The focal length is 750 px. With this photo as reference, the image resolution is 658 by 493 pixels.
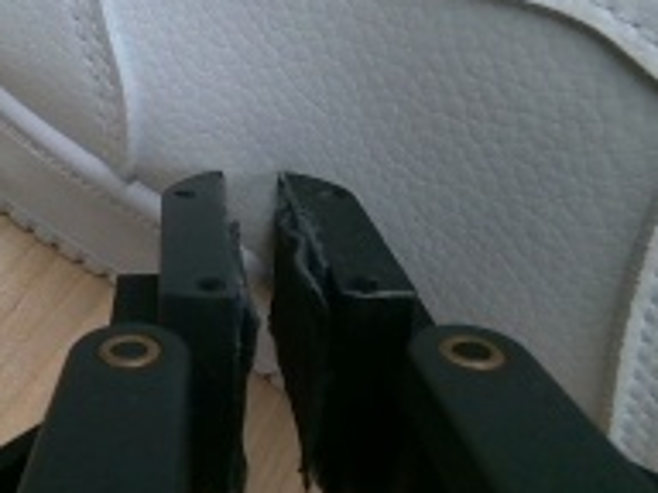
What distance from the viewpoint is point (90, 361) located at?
0.068 m

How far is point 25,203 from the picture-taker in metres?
0.116

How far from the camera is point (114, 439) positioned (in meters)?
0.059

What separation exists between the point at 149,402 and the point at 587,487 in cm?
3.5

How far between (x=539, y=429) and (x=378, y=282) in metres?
0.021

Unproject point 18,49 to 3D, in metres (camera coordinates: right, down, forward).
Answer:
(-0.041, -0.027, 0.094)

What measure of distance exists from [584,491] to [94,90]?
73 mm

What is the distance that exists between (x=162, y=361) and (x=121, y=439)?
11 millimetres

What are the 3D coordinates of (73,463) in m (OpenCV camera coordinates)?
(-0.020, 0.017, 0.056)

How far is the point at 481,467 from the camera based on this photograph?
2.40 inches

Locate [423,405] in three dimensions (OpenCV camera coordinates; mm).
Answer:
(8, 14, 70)

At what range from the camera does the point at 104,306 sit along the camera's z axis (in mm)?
129

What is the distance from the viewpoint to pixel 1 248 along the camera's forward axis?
0.405 ft

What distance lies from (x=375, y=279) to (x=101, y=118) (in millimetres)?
45

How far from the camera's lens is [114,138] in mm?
100

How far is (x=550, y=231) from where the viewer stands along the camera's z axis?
95 mm

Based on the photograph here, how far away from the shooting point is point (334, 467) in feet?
0.274
